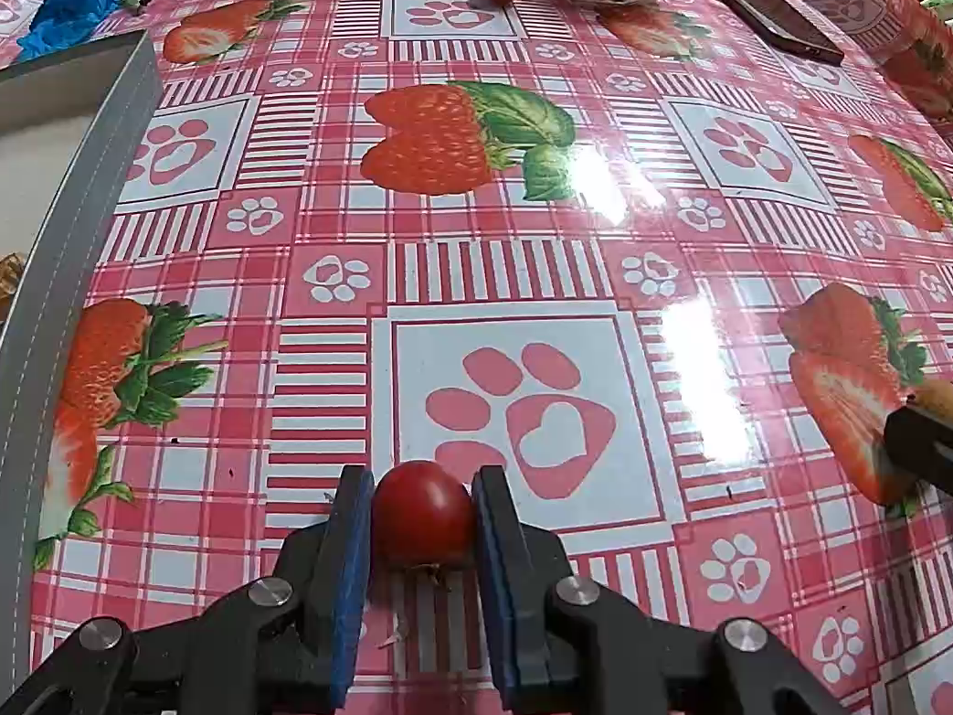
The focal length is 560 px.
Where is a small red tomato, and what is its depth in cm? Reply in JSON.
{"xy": [420, 506], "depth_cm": 10.6}
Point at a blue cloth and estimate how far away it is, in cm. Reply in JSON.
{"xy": [79, 4], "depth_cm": 28.2}
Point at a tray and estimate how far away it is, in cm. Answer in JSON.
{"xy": [14, 160], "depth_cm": 20.6}
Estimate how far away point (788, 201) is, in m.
0.191
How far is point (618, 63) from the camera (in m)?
0.247
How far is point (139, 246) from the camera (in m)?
0.174
